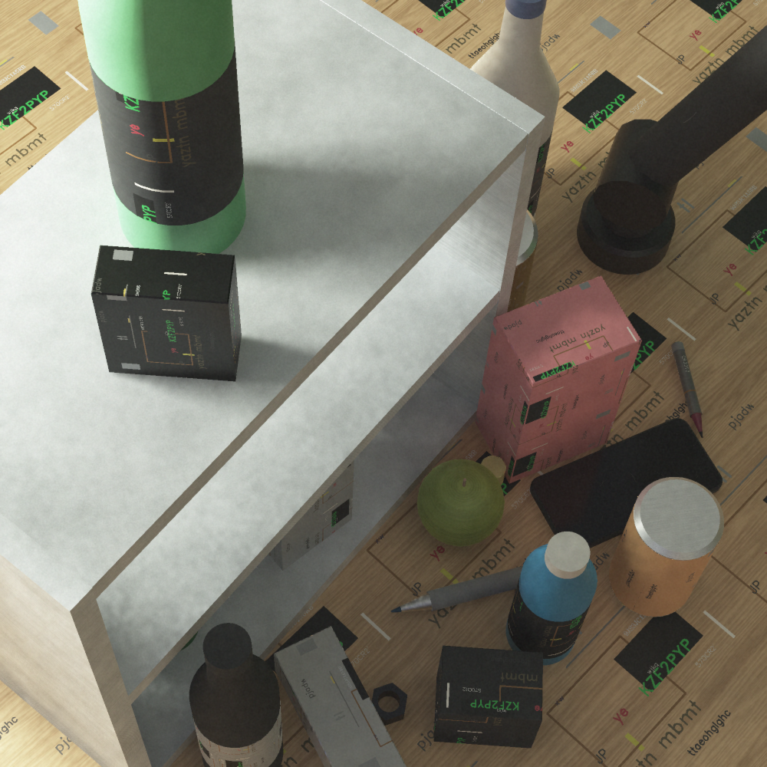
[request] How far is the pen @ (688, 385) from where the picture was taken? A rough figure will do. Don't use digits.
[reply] one hundred thirty-five centimetres
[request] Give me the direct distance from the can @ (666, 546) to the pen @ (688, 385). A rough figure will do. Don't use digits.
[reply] twenty-three centimetres
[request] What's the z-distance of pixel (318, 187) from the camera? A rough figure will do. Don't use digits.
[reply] ninety-eight centimetres
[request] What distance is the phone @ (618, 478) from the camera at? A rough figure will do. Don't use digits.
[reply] one hundred thirty centimetres
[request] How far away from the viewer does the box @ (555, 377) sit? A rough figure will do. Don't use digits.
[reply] one hundred seventeen centimetres
